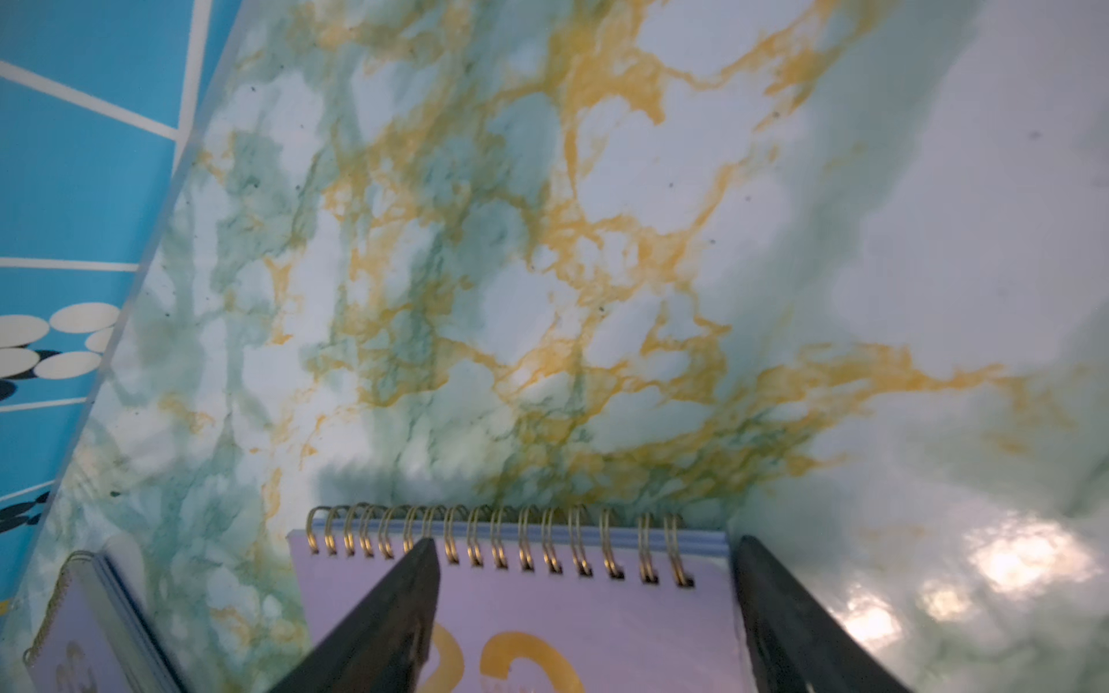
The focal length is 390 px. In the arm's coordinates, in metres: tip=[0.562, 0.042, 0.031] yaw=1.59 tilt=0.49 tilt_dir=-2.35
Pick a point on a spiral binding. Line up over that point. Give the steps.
Spiral binding: at (498, 539)
Going straight down, the gripper lands at: (585, 547)
Offset right in the image ≈ -0.025 m
Offset up in the image ≈ -0.004 m
Image right, in the arm's axes = (cos(yaw), sin(yaw)) = (cos(1.59), sin(1.59)) = (-0.019, 1.000)
Image up, in the arm's axes = (-sin(yaw), cos(yaw)) = (-1.000, -0.019)
Move = offset right × image right + offset up × image up = -0.025 × (-0.019, 1.000) + (-0.004) × (-1.000, -0.019) = (0.004, -0.025) m
New position = tip + move = (0.562, 0.042) + (0.004, -0.025) = (0.566, 0.017) m
Distance to move = √(0.004² + (-0.025)²) = 0.025 m
Already lined up (within 0.02 m)? 0.025 ≥ 0.02, so no
